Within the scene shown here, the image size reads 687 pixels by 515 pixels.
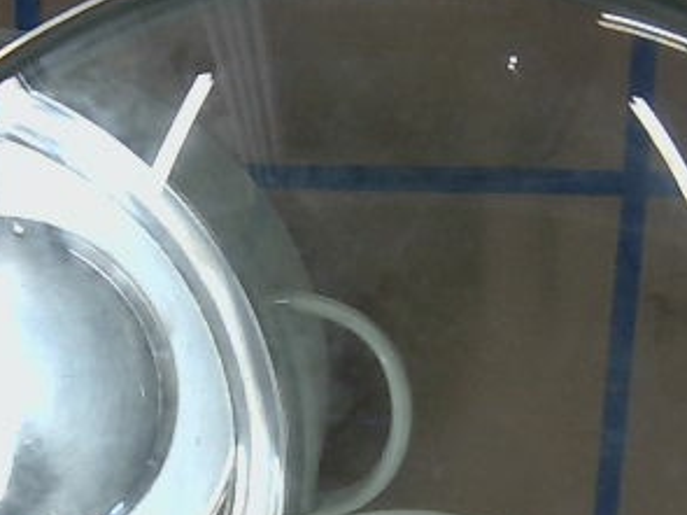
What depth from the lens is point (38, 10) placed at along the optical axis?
0.436 meters

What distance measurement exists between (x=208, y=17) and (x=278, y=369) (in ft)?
0.399

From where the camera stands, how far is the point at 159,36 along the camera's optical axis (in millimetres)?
196

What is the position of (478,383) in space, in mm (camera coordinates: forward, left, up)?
(415, -52, -49)

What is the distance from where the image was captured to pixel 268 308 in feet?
0.959

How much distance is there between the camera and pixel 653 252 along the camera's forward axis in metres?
0.405

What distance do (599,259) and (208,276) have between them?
18.9 cm

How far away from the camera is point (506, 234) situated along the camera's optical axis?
15.71 inches

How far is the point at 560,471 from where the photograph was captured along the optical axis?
0.443m

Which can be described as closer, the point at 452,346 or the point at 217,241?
the point at 217,241

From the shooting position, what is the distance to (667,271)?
1.335 feet

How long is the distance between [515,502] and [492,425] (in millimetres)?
34

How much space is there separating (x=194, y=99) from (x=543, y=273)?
0.225m

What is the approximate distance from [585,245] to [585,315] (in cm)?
3.0

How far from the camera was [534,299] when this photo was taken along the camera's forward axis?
0.416 meters

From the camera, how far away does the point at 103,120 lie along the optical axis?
0.683 ft

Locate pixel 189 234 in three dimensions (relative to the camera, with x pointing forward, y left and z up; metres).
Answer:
(0.261, 0.037, 0.006)

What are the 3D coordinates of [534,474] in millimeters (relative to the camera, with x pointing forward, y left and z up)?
(441, -79, -90)

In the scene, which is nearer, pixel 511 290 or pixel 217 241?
pixel 217 241

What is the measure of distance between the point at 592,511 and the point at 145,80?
1.013ft
